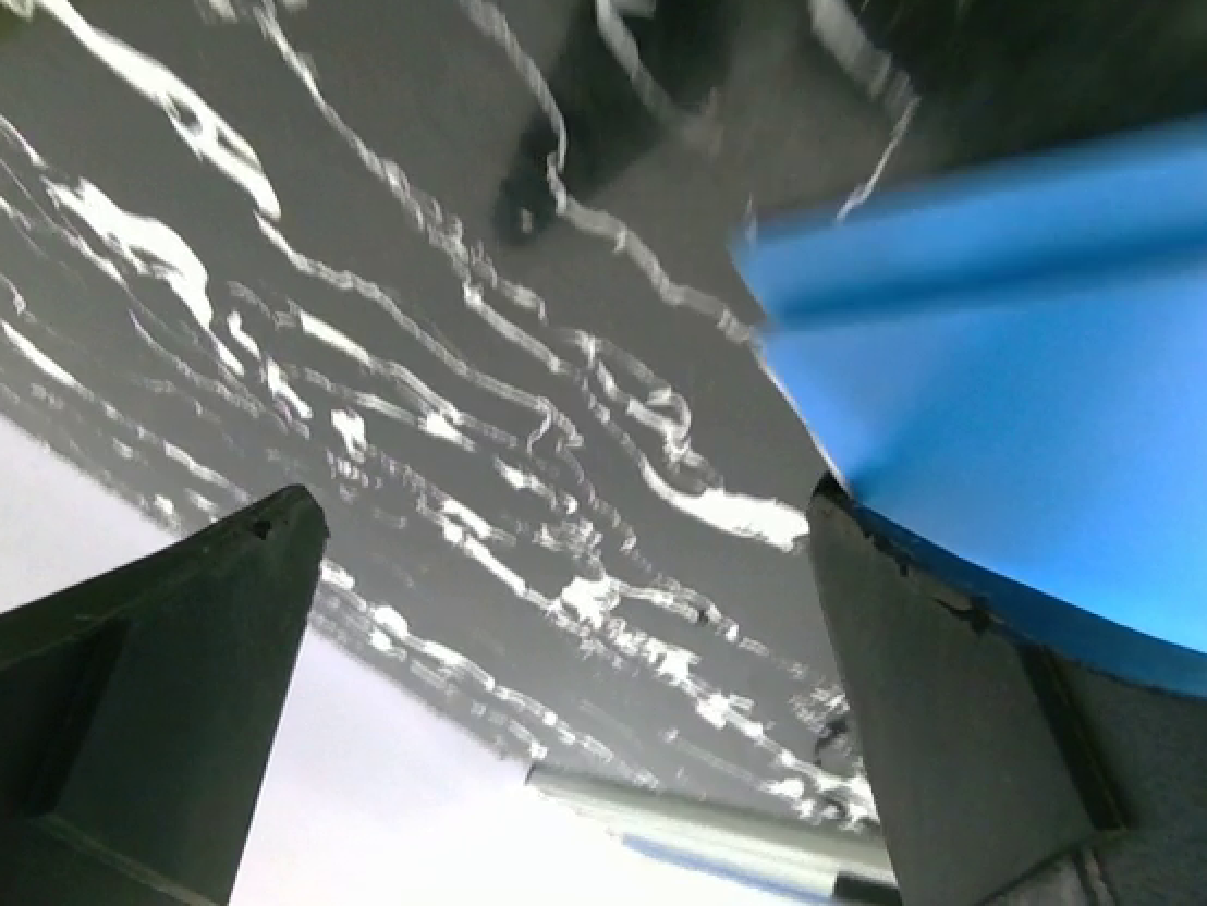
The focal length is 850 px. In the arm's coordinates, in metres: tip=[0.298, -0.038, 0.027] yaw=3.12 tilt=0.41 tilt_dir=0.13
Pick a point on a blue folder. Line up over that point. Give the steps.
Blue folder: at (1022, 349)
Spot straight below the gripper: (608, 422)
Error right in the picture: about 0.055 m
Error up in the picture: about 0.051 m
Picture right, in the arm's axes = (cos(yaw), sin(yaw)) = (cos(3.12), sin(3.12)) = (-1.000, 0.022)
Picture up, in the arm's axes = (-sin(yaw), cos(yaw)) = (-0.022, -1.000)
Move = error right * picture right + error up * picture up = 0.055 * (-1.000, 0.022) + 0.051 * (-0.022, -1.000) = (-0.056, -0.050) m
Goal = tip + move = (0.298, -0.038) + (-0.056, -0.050) = (0.242, -0.088) m
Distance to move = sqrt((-0.056)^2 + (-0.050)^2) = 0.075 m
Lined up already (within 0.02 m)? 0.075 >= 0.02, so no
